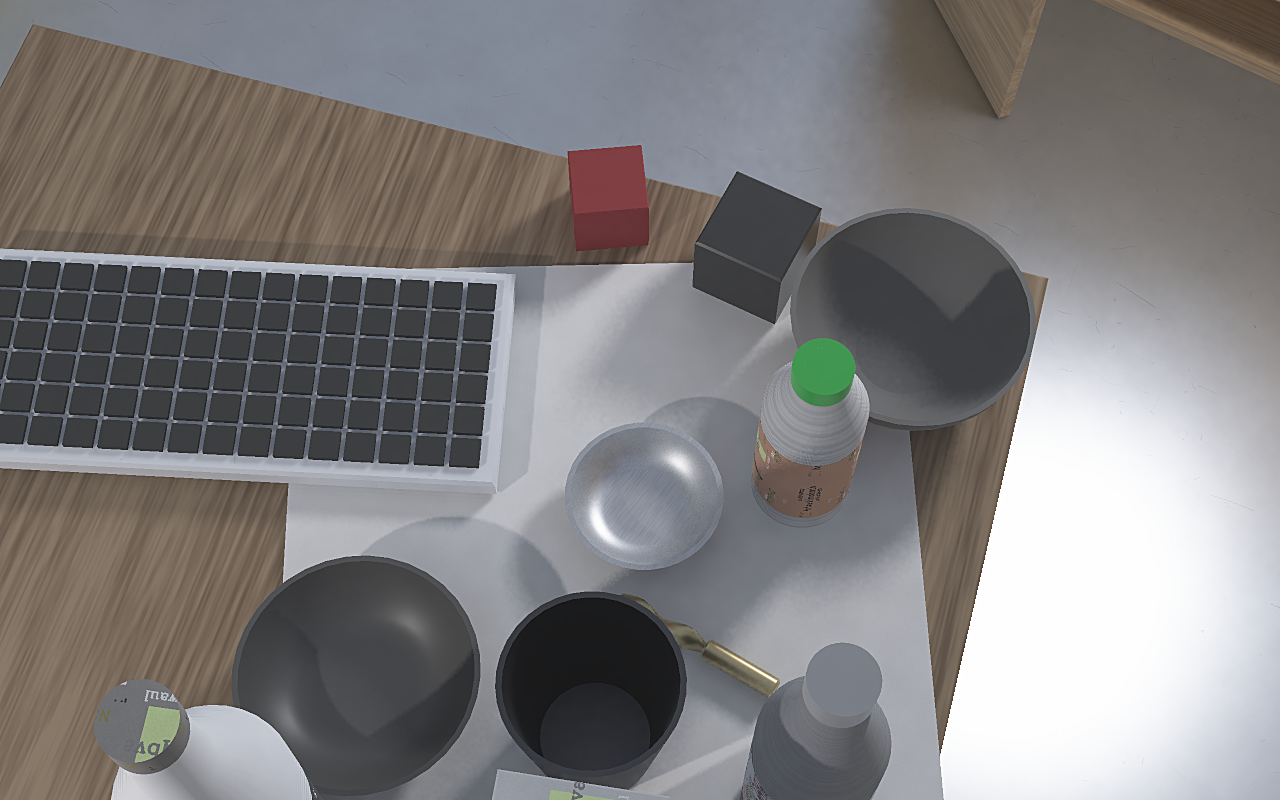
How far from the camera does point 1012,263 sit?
102.5 cm

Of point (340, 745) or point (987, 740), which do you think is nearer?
point (340, 745)

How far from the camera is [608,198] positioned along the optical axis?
1.053 meters

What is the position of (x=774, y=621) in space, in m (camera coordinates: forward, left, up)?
(0.991, -0.071, -0.116)

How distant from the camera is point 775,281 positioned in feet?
3.347

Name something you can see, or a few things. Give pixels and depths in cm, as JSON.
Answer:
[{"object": "cube", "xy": [608, 198], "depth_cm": 105.3}]

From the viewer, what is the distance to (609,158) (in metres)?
1.064

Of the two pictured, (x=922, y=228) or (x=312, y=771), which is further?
(x=922, y=228)

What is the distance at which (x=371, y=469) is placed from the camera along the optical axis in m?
1.012

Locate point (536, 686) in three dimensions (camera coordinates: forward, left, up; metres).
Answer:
(0.936, 0.051, -0.142)

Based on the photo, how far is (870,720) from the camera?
2.590 ft

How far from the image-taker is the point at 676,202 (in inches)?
43.36

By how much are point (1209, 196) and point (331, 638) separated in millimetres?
1518

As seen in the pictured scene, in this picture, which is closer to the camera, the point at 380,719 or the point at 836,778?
the point at 836,778

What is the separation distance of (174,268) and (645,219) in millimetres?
266

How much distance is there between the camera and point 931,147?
223.1cm

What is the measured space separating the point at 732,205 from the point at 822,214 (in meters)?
1.172

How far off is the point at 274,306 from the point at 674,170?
1.212 metres
